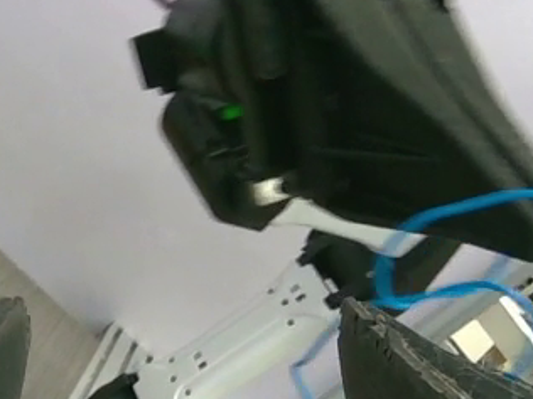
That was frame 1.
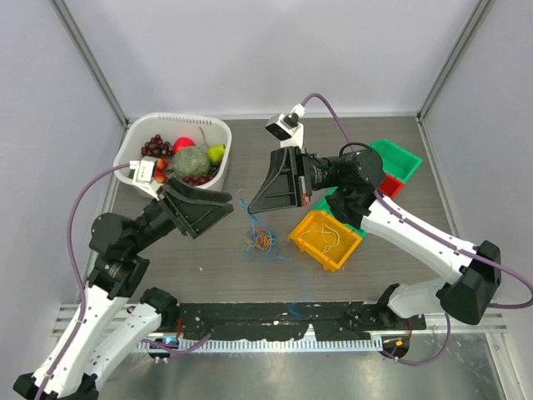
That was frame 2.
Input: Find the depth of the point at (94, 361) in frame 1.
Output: It's about 82.8 cm away.
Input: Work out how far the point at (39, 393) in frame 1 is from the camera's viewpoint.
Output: It's roughly 70.6 cm from the lens.
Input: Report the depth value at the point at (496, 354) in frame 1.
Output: 109.1 cm or so.
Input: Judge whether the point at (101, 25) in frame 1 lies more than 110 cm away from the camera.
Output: no
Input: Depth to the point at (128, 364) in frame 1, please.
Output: The camera is 87.9 cm from the point at (128, 364) in frame 1.
